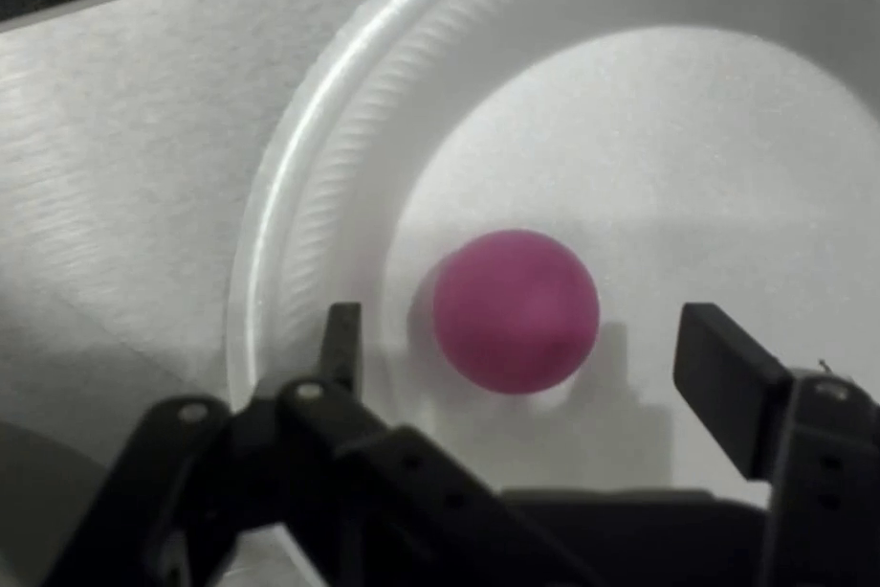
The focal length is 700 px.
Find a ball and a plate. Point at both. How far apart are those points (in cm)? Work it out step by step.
Ball: at (515, 310), depth ≈ 17.0 cm
Plate: at (677, 108), depth ≈ 18.8 cm
Offset across the image ≈ 7.0 cm
Depth offset = 18.8 - 17.0 = 1.8 cm
Straight-line distance = √(offset across the image² + depth offset²) = √(7.0² + 1.8²) = 7.2 cm
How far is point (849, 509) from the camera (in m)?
0.09
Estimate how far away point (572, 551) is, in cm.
8.6
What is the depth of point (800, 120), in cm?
18.9
